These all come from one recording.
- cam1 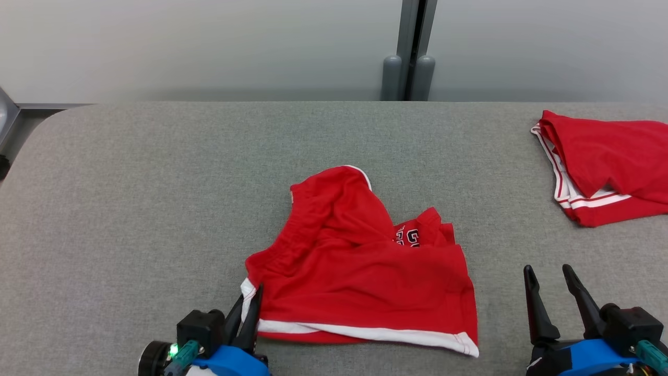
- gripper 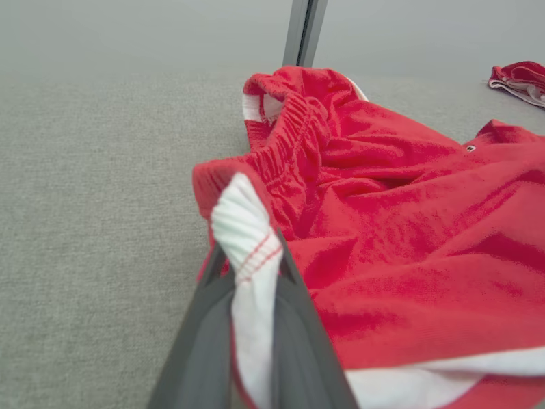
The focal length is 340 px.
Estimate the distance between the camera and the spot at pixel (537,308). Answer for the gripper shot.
about 158 millimeters
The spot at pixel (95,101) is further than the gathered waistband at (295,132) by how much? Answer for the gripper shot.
about 92 millimeters
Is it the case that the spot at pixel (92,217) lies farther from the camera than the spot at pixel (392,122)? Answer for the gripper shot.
no
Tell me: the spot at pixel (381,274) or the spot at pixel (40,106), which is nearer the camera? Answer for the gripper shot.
the spot at pixel (381,274)
